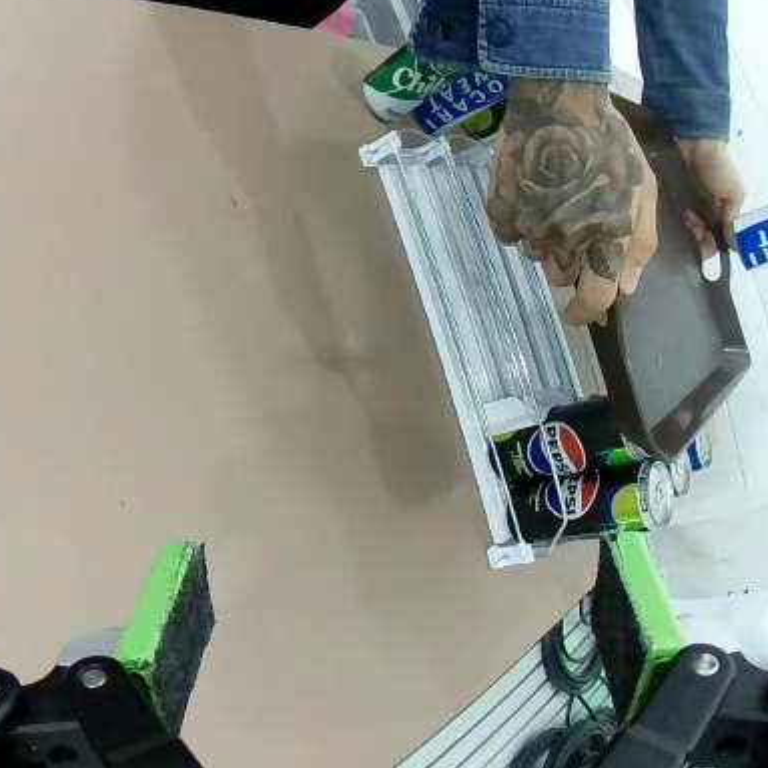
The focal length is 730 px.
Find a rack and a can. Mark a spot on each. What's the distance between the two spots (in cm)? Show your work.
Rack: pixel (488, 305), depth ≈ 66.4 cm
Can: pixel (396, 89), depth ≈ 61.6 cm
Offset across the image ≈ 21.2 cm
Depth offset = 66.4 - 61.6 = 4.8 cm
Straight-line distance = sqrt(offset across the image^2 + depth offset^2) = sqrt(21.2^2 + 4.8^2) = 21.7 cm
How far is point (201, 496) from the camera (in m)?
0.426
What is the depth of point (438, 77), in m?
0.596
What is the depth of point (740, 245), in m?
0.560
